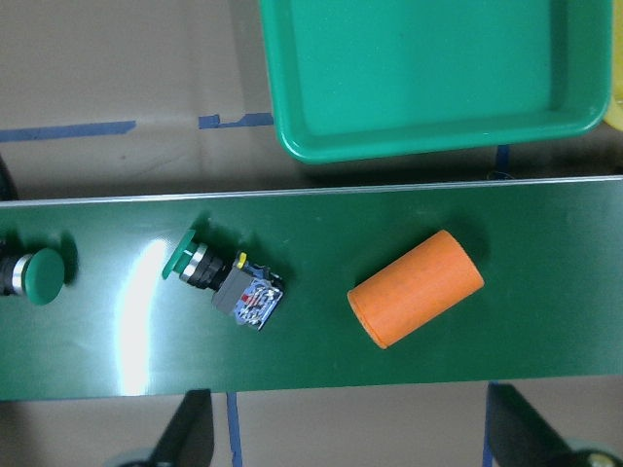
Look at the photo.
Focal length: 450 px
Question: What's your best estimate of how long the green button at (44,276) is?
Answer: 3.7 cm

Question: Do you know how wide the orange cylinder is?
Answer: 4.5 cm

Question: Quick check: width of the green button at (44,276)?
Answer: 2.5 cm

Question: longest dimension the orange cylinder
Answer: 8.2 cm

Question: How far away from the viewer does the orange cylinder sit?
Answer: 29.7 cm

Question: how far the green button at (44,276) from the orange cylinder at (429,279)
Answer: 25.6 cm

